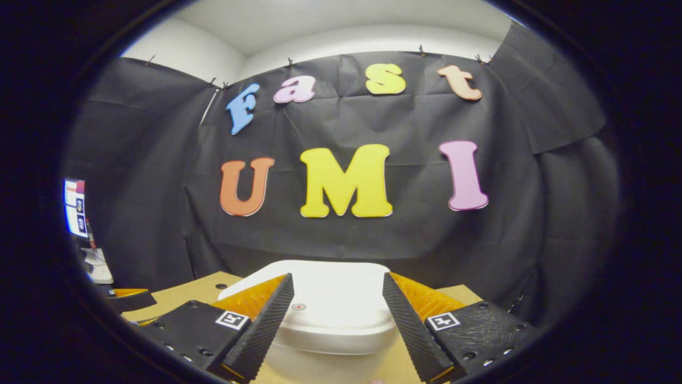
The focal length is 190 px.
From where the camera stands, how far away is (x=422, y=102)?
673mm

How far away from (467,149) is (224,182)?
1.123m

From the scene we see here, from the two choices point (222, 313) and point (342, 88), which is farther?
point (342, 88)

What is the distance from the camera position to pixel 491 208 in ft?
1.769

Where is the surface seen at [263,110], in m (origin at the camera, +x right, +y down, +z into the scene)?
(-0.416, -0.501, 0.847)

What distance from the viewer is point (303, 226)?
0.726 meters

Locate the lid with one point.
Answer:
(327, 297)

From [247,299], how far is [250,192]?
785 millimetres

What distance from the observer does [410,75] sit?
2.275 feet

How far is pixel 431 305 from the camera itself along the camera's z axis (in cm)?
8.3

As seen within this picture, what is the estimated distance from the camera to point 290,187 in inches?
29.83

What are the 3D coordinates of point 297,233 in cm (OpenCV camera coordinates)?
(-17.6, 19.0, 72.6)

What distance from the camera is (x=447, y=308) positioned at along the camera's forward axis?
0.075 metres

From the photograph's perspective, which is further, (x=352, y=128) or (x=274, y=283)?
(x=352, y=128)

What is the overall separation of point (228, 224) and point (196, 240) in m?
0.323

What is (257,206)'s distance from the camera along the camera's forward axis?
770mm

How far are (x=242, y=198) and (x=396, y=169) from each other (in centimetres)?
69.5

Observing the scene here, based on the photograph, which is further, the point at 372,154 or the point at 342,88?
the point at 342,88
